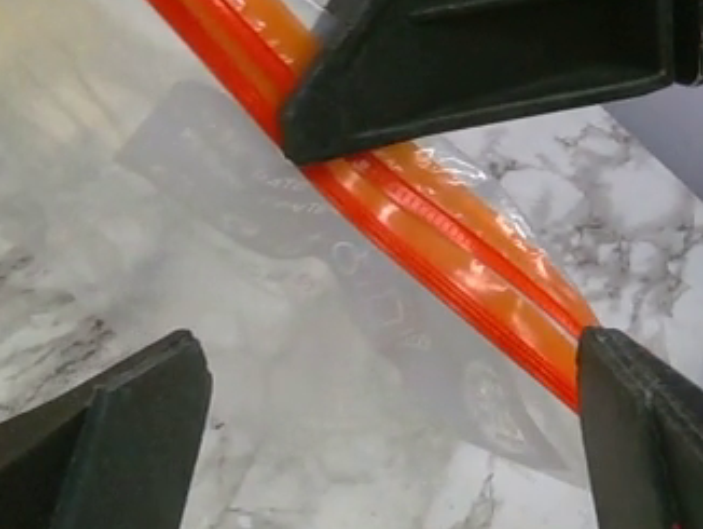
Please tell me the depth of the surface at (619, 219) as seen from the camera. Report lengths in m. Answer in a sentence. In camera coordinates, the surface at (619, 219) has a depth of 0.614 m.
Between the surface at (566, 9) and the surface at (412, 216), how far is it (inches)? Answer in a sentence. The distance from the surface at (412, 216) to the surface at (566, 9) is 2.1 in.
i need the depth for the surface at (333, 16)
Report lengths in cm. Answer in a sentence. From the viewpoint of this photo, the surface at (333, 16) is 16.6 cm away.
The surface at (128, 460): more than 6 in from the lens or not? no
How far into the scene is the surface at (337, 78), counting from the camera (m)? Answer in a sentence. From the viewpoint of this photo, the surface at (337, 78) is 0.162 m away.
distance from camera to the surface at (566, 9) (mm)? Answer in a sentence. The distance from the camera to the surface at (566, 9) is 169 mm.
